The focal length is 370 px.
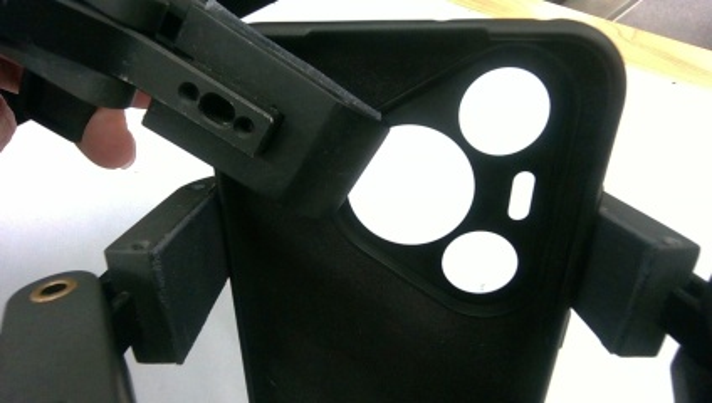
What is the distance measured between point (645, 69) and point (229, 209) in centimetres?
41.0

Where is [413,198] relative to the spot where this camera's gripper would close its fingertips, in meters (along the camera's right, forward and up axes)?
(0.031, 0.140, 0.008)

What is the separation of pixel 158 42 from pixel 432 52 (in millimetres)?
48

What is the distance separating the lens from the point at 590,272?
76 mm

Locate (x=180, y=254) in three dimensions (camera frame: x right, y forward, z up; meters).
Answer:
(-0.033, 0.069, -0.010)

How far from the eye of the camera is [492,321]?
0.086 m

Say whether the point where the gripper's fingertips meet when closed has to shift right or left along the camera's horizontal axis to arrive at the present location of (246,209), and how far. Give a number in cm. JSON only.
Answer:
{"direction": "left", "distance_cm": 3.3}

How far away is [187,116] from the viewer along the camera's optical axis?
61mm

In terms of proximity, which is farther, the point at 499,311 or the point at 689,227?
the point at 689,227

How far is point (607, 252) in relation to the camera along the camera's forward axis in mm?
72

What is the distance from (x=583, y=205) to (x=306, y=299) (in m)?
0.064

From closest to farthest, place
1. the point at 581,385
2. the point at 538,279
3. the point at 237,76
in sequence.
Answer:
the point at 237,76 → the point at 538,279 → the point at 581,385

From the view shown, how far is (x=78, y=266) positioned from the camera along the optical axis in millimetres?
251

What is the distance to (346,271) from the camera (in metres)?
0.084

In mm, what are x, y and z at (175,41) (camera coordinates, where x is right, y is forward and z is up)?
(-30, 60, 26)

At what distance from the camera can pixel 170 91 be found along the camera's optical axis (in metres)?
0.059

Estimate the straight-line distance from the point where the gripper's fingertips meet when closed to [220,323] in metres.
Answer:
0.150

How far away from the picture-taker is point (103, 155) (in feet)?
0.397

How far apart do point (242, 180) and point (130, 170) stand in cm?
28.9

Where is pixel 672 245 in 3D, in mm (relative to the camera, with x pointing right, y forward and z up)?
(55, 63, -8)

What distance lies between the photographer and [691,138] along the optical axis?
25.7cm

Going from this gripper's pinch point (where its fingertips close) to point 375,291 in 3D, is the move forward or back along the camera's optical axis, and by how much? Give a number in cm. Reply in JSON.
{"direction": "back", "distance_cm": 2.7}

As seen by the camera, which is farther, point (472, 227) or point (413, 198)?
point (413, 198)

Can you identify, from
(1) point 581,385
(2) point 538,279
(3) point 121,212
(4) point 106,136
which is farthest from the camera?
(3) point 121,212

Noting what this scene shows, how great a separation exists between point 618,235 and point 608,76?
0.030m

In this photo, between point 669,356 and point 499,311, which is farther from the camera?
point 669,356
